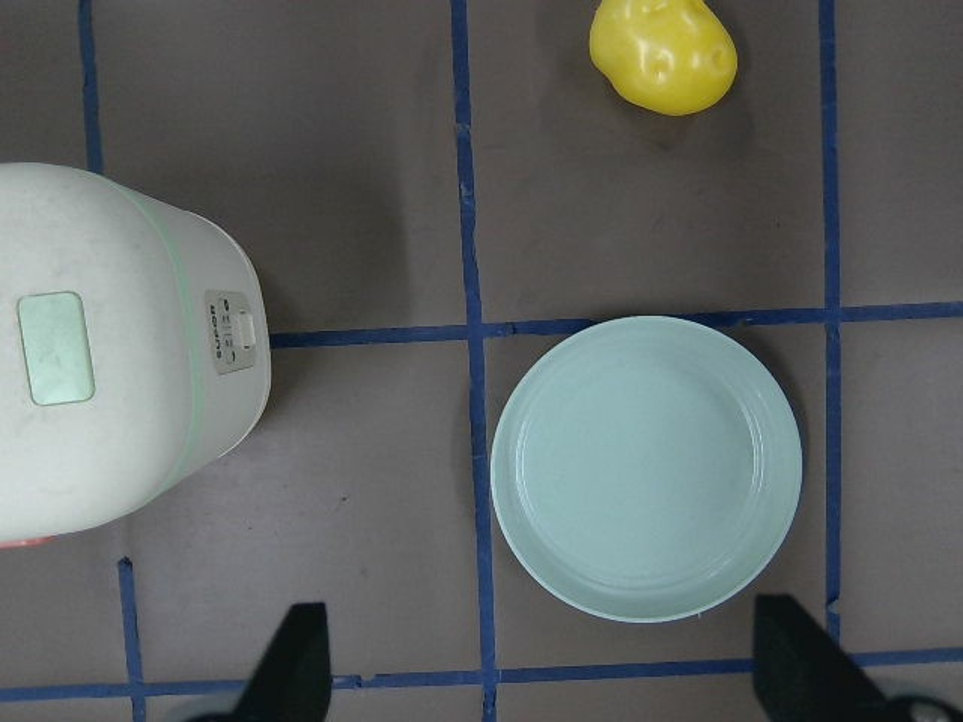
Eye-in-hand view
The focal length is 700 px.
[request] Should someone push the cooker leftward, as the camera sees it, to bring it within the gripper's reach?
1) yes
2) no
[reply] 2)
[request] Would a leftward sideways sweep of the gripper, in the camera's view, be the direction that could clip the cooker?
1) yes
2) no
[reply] 1)
